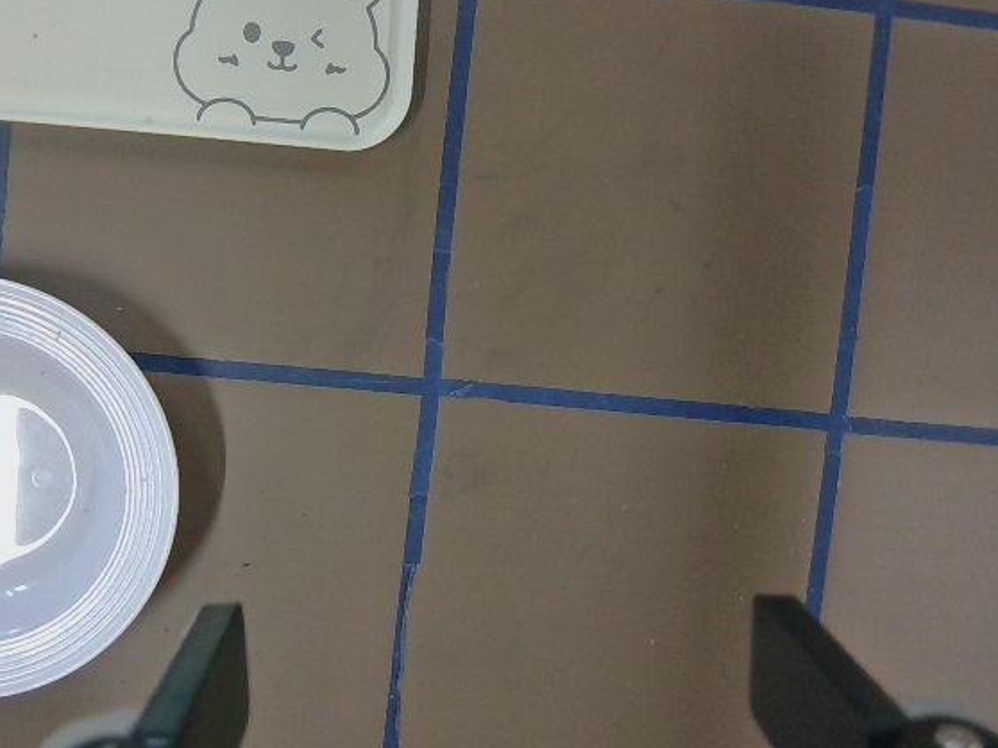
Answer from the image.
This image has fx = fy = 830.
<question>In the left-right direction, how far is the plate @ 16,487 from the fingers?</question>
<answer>Something like 24.1 cm left.</answer>
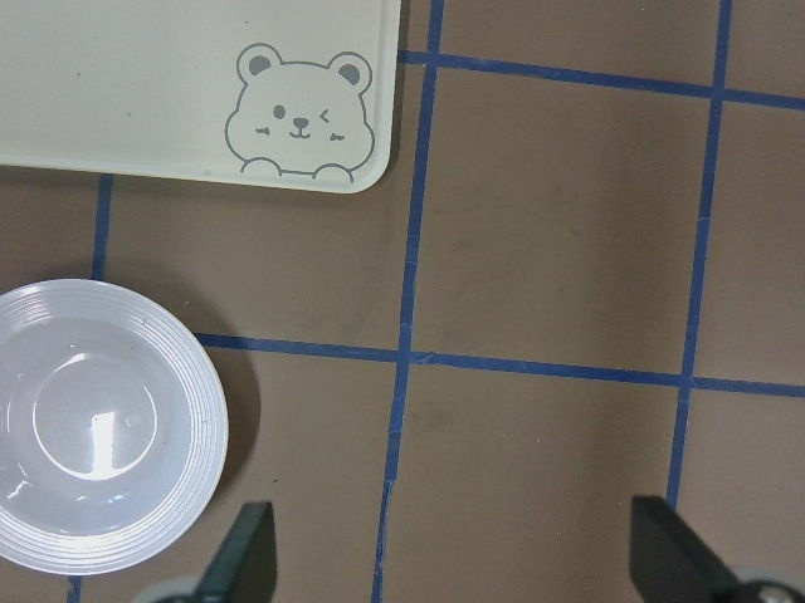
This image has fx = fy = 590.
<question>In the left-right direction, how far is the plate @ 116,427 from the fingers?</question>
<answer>Something like 24.1 cm left.</answer>
